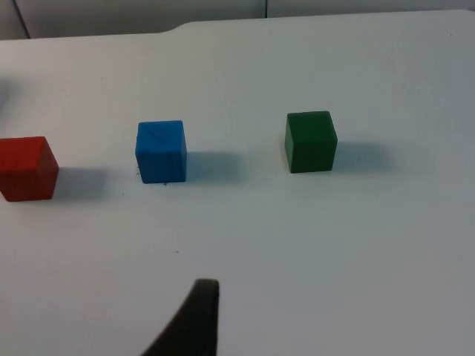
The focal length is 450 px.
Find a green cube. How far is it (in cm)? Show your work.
Location: (311, 142)
Edges: (309, 112), (313, 171)
Size in the image = √((313 − 309)² + (171 − 112)²) = 59 px
Actual size ≈ 6.8 cm
Depth = focal length × actual size ÷ size in the image = 450 × 6.8 ÷ 59 = 51.9 cm
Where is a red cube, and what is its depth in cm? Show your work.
Location: (27, 167)
Edges: (29, 137), (29, 200)
Size in the image = 200 − 137 = 63 px
Actual size ≈ 6.9 cm
Depth = focal length × actual size ÷ size in the image = 450 × 6.9 ÷ 63 = 49.3 cm
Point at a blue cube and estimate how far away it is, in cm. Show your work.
Location: (161, 152)
Edges: (159, 121), (162, 182)
Size in the image = √((162 − 159)² + (182 − 121)²) = 61 px
Actual size ≈ 6.9 cm
Depth = focal length × actual size ÷ size in the image = 450 × 6.9 ÷ 61 = 50.9 cm
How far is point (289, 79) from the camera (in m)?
0.640
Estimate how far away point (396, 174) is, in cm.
51.8
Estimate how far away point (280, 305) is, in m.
0.416
